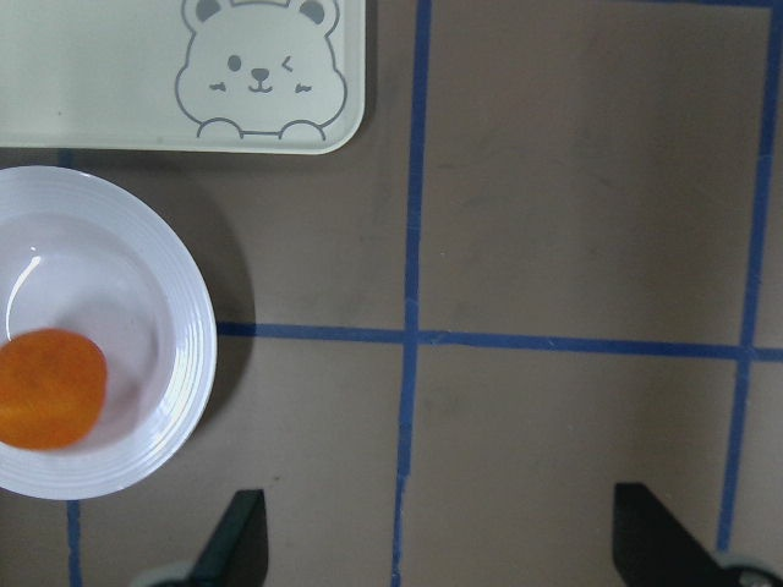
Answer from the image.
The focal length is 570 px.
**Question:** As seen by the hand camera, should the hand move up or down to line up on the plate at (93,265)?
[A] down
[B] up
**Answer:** B

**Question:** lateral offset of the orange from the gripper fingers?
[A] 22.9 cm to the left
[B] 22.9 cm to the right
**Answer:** A

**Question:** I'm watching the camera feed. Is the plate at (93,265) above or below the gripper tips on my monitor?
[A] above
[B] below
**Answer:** A

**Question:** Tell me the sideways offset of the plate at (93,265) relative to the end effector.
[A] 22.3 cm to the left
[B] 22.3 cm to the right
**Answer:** A

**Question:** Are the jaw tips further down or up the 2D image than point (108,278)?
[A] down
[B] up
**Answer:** A

